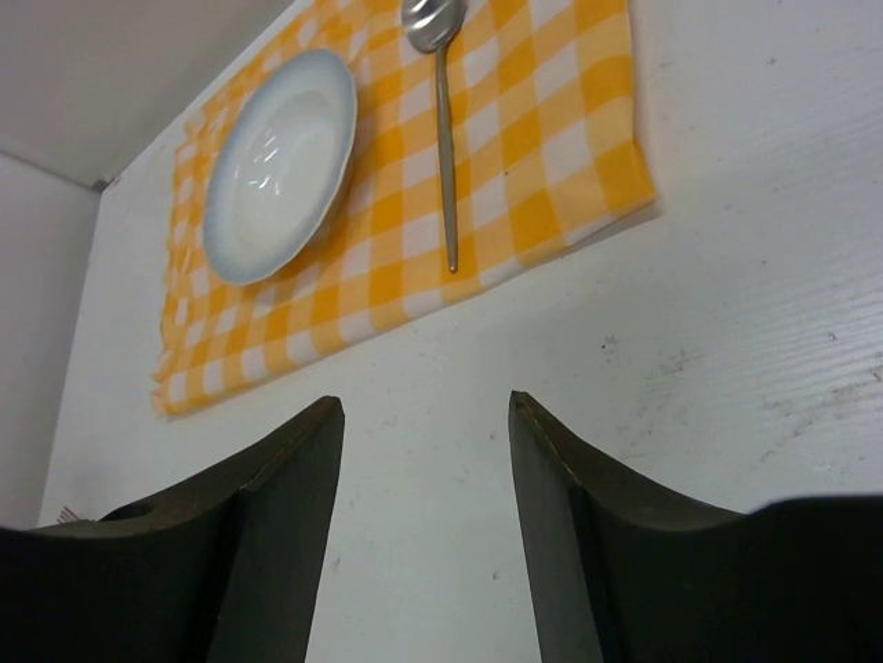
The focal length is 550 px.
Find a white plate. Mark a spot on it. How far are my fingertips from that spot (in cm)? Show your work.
Where the fingertips would meet: pixel (425, 406), depth ≈ 14.9 cm
White plate: pixel (278, 183), depth ≈ 43.0 cm
Ahead = object depth − fingertip depth = 43.0 − 14.9 = 28.1 cm
Right of the fingertips ≈ -12.6 cm
Down from the fingertips ≈ -14.0 cm
Distance = √(ahead² + right² + down²) = √(28.1² + (-12.6)² + (-14.0)²) = 33.8 cm
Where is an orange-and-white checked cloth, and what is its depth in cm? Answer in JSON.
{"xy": [549, 162], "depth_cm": 26.1}
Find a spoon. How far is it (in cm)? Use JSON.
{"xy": [431, 21], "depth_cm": 34.6}
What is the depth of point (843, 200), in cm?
19.4
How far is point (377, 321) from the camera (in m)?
0.328
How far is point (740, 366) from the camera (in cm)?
20.4
